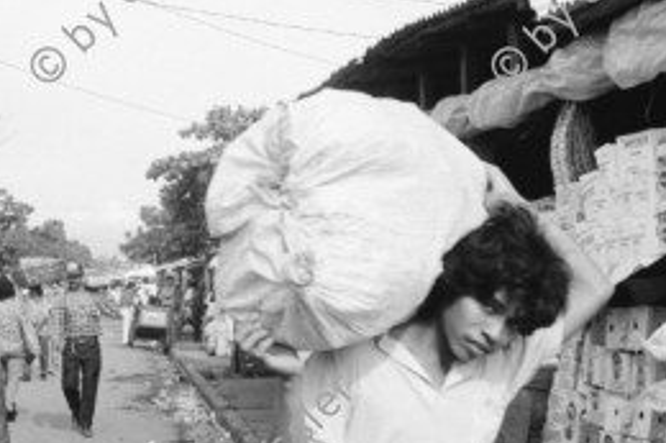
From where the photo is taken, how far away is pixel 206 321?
26395 mm

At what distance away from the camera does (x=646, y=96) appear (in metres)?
6.10

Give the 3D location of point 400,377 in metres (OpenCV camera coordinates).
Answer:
(0.15, 0.35, 2.45)

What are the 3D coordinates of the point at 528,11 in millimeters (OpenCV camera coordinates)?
(1022, -1112, 5871)

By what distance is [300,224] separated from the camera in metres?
2.29

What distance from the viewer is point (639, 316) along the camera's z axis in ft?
16.4

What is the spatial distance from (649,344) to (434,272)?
2082mm

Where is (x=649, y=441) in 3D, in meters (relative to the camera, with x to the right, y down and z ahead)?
(1.32, 0.93, 4.71)

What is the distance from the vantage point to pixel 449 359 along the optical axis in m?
2.53

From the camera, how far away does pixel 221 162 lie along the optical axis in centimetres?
246

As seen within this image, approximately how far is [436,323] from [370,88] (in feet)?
19.7

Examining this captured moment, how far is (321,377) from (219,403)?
42.9 feet

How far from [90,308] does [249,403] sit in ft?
12.3

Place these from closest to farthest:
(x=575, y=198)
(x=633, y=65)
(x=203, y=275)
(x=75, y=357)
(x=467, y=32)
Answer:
(x=633, y=65) < (x=575, y=198) < (x=467, y=32) < (x=75, y=357) < (x=203, y=275)

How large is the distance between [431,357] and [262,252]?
19.6 inches

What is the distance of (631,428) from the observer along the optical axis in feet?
16.0

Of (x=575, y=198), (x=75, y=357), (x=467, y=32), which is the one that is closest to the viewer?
(x=575, y=198)

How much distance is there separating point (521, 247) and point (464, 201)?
170 mm

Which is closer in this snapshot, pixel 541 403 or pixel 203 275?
pixel 541 403

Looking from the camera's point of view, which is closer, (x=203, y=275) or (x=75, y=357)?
(x=75, y=357)

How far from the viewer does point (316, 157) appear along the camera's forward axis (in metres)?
2.31

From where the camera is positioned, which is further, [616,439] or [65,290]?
[65,290]

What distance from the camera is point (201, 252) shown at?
1097 inches
